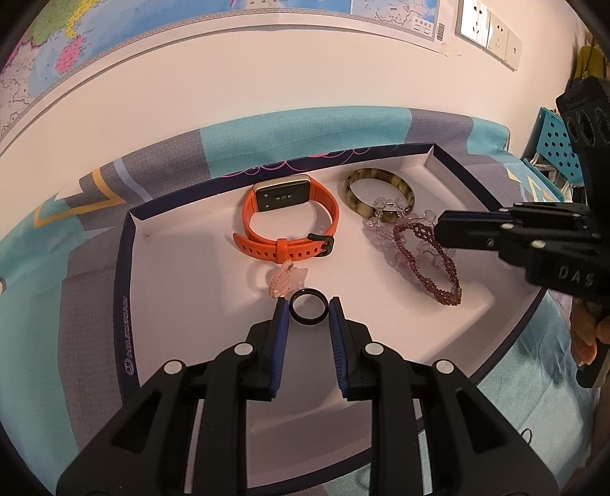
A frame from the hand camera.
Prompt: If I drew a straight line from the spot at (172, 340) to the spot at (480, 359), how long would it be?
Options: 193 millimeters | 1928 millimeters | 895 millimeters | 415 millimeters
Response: 193 millimeters

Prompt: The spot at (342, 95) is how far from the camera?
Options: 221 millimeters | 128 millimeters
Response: 221 millimeters

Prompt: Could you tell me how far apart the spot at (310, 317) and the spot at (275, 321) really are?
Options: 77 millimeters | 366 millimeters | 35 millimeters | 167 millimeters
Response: 35 millimeters

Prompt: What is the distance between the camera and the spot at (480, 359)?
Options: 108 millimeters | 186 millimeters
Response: 108 millimeters

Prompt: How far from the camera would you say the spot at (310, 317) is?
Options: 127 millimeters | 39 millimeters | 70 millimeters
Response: 127 millimeters

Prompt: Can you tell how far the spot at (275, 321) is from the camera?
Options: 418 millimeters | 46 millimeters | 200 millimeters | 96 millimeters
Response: 96 millimeters

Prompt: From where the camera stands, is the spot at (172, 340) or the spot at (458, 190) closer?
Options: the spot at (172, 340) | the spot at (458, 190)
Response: the spot at (172, 340)

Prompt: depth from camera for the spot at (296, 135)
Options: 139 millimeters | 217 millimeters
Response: 217 millimeters

